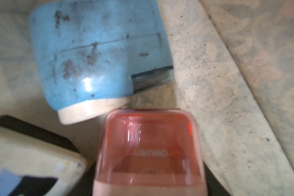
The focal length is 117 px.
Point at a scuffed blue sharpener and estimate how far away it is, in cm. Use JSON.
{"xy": [99, 47], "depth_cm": 6.7}
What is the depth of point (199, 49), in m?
0.107
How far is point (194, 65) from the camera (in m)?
0.107
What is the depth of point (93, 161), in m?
0.101
